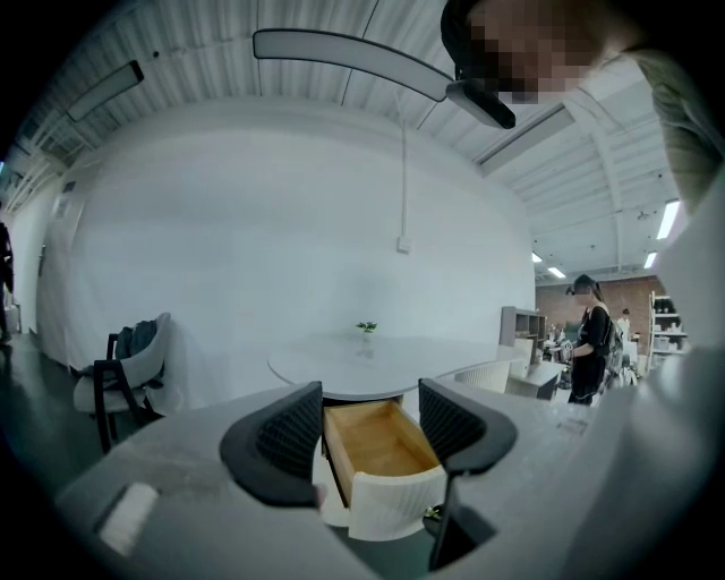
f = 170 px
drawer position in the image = (380, 443)
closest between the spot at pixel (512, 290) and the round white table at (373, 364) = round white table at (373, 364)
